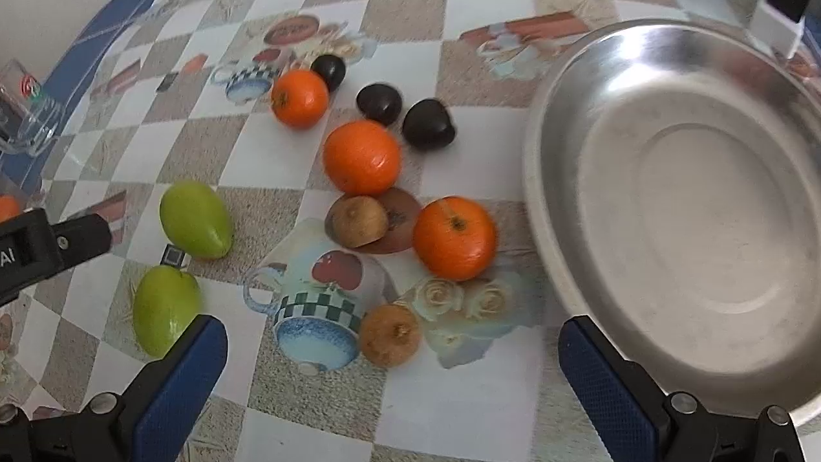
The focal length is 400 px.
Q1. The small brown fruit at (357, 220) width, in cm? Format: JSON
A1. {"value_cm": 3}

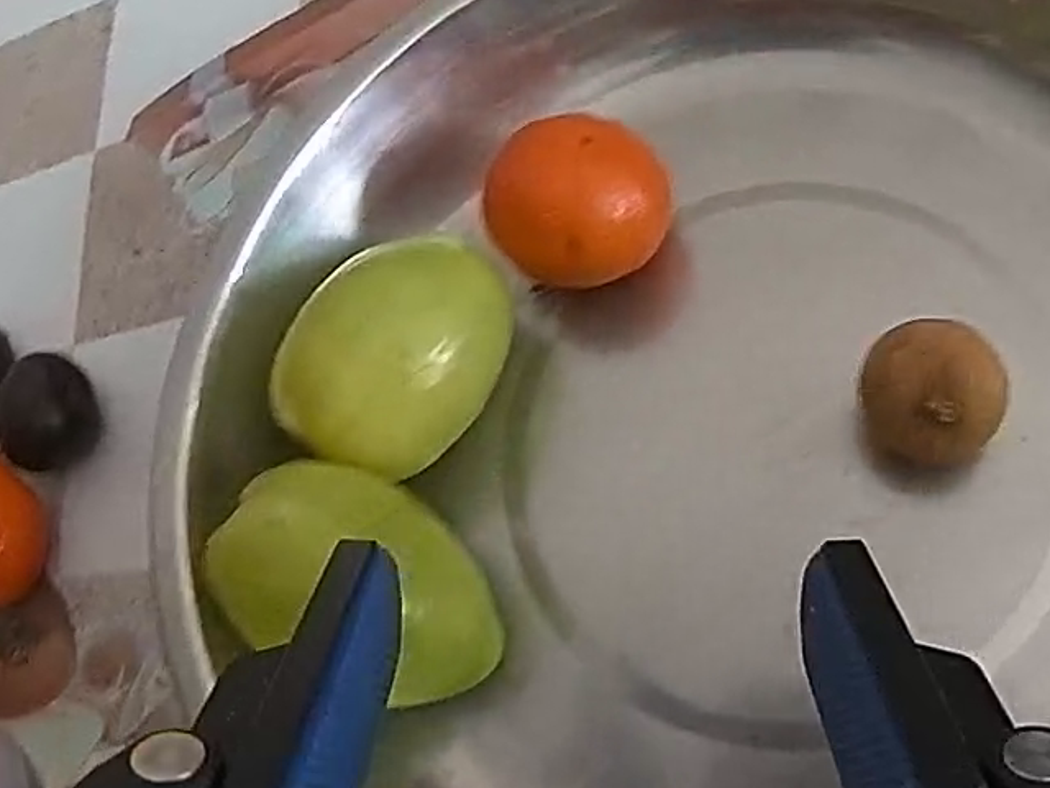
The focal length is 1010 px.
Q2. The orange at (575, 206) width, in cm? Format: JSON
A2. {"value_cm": 4}

